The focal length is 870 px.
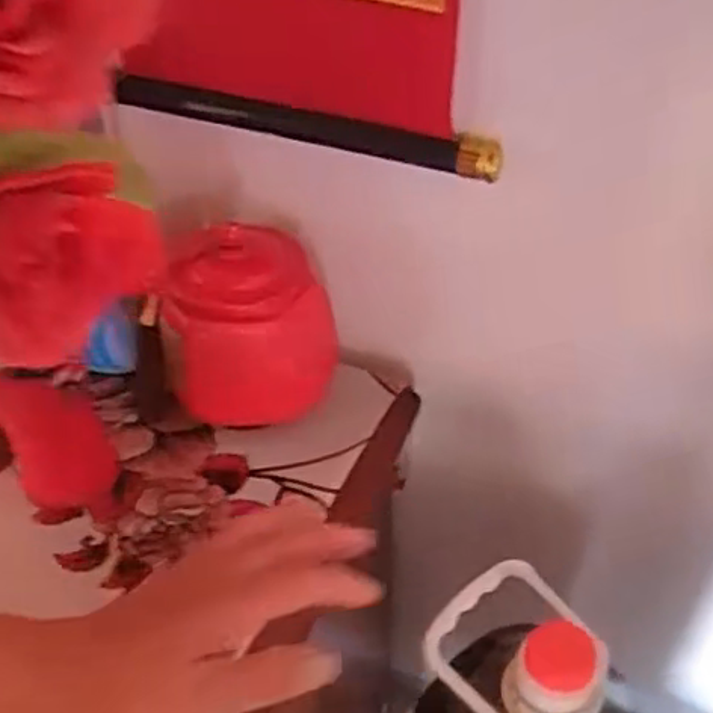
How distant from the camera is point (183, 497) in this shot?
561 mm

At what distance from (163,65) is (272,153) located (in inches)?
3.66

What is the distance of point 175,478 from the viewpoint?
573mm

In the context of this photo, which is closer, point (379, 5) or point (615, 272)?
point (379, 5)

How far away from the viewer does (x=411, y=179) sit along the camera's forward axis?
1.779 feet

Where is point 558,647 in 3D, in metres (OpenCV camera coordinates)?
(0.112, 0.163, 0.468)

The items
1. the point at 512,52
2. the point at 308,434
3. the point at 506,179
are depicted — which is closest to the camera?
the point at 512,52

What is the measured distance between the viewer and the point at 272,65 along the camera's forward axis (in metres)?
0.547

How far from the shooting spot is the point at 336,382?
25.08 inches

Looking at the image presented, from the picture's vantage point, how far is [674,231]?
520mm

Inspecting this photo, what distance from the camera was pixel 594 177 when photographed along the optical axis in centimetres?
50.8

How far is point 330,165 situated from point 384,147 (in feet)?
0.151

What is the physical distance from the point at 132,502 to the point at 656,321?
1.172ft

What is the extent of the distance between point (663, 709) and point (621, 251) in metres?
0.520

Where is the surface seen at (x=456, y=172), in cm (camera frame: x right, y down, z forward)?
(5.9, -10.5, 50.9)

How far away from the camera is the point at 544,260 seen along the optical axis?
55.8 centimetres

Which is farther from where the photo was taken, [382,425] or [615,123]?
[382,425]

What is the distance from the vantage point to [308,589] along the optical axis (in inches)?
14.82

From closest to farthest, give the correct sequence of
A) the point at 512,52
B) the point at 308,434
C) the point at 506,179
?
the point at 512,52 < the point at 506,179 < the point at 308,434

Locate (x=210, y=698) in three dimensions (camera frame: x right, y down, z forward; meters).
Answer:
(-0.056, 0.134, 0.339)

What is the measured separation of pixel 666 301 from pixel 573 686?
250mm

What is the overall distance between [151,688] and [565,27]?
1.199 ft

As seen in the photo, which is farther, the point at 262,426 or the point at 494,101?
the point at 262,426
